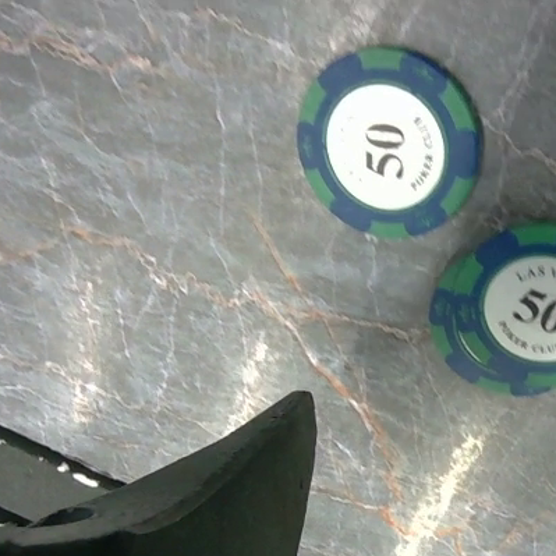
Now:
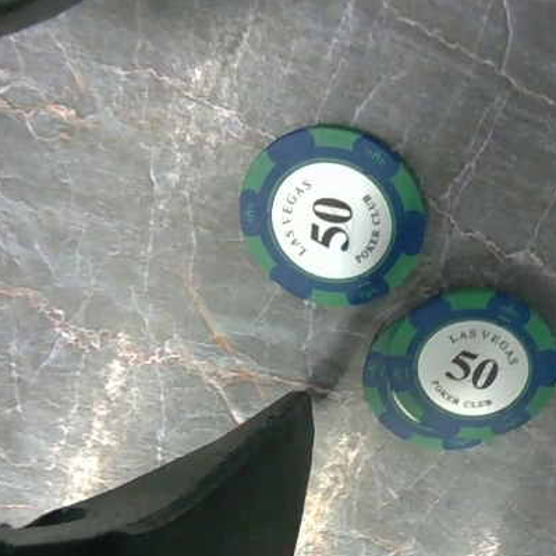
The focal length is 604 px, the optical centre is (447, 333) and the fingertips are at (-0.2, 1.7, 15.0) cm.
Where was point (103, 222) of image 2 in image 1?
[181, 168]
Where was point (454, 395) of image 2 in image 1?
[522, 338]
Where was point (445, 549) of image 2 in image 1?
[523, 501]
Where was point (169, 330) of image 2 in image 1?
[245, 272]
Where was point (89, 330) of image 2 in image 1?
[177, 276]
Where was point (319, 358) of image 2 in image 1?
[384, 296]
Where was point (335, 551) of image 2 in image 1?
[413, 498]
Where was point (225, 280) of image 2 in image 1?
[291, 218]
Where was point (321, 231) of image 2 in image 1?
[375, 159]
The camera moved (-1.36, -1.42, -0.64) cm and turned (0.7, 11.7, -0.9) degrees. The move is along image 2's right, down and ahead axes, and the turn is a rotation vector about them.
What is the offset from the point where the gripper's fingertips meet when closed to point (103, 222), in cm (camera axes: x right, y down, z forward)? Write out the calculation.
In image 1: (181, 168)
Lens distortion: small
Corrected for the turn = (181, 168) rotated by (-0.7, -11.7, 0.9) degrees = (21, 151)
Parallax in x = 21 − 103 = -82 px
Pixels from centre = 21 − 447 = -426 px
Depth = (focal length × move right − pixels from centre × move ahead) / parallax = (604 × (-1.36) − (-426) × (-0.64)) / (-82) = (-821.44 − 272.64) / (-82) = -1094.08 / (-82) = 13.3 cm
Right of the camera = (x − centre x) × depth / focal length = (103 − 447) × 13.3 / 604 = -7.6 cm
Down from the camera = (y − centre y) × depth / focal length = (222 − 333) × 13.3 / 604 = -2.4 cm
From the fingertips = (right, down, depth) − fingertips = (-7.6, -2.4, 13.3) − (-0.2, 1.7, 15.0) = (-7.4, -4.1, -1.7) cm
Between the fingers? no
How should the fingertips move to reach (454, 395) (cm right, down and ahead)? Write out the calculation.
In image 1: (522, 338)
Lens distortion: small
Corrected for the turn = (522, 338) rotated by (-0.7, -11.7, 0.9) degrees = (398, 346)
Parallax in x = 398 − 454 = -56 px
Pixels from centre = 398 − 447 = -49 px
Depth = (focal length × move right − pixels from centre × move ahead) / parallax = (604 × (-1.36) − (-49) × (-0.64)) / (-56) = (-821.44 − 31.36) / (-56) = -852.8 / (-56) = 15.2 cm
Right of the camera = (x − centre x) × depth / focal length = (454 − 447) × 15.2 / 604 = 0.2 cm
Down from the camera = (y − centre y) × depth / focal length = (395 − 333) × 15.2 / 604 = 1.6 cm
From the fingertips = (right, down, depth) − fingertips = (0.2, 1.6, 15.2) − (-0.2, 1.7, 15.0) = (0.4, -0.1, 0.2) cm
Between the fingers? yes
